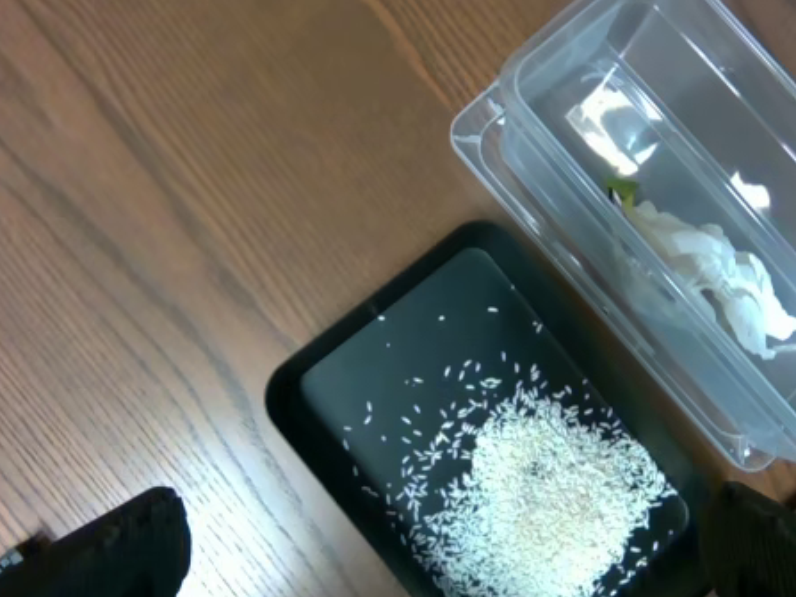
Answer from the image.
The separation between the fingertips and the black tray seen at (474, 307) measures 0.308 m.
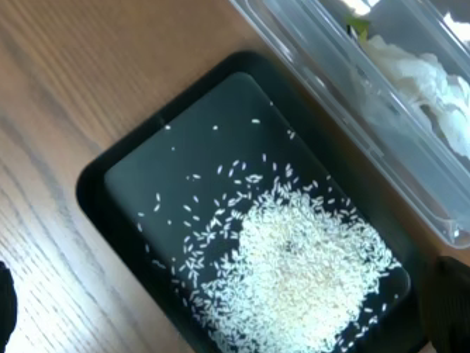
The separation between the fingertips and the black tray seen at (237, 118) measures 0.308 m.
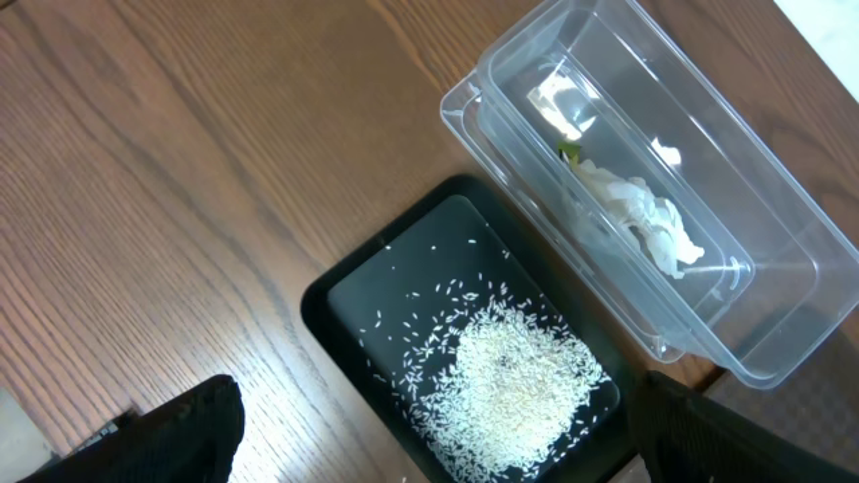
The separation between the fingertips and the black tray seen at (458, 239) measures 0.308 m.
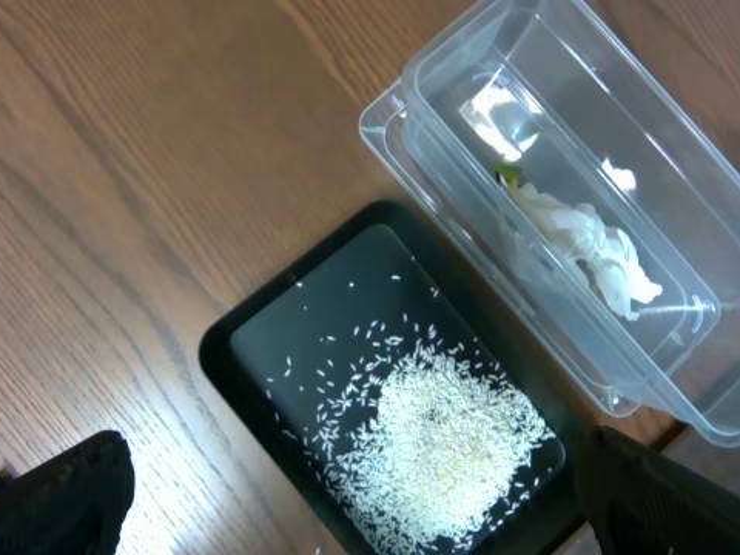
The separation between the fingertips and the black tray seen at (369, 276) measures 0.307 m.
